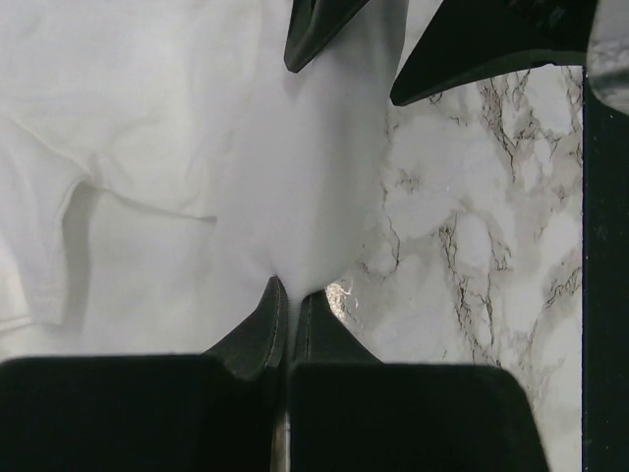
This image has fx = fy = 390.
The depth of pixel (9, 341) is 185 millimeters.
The depth of pixel (315, 345) is 84 millimeters.
The depth of pixel (600, 162) is 286 millimeters.
The depth of pixel (105, 252) is 197 millimeters.
The depth of pixel (178, 189) is 204 millimeters.
The depth of pixel (210, 67) is 211 millimeters.
Measured from the camera, pixel (54, 341) is 190 millimeters away.
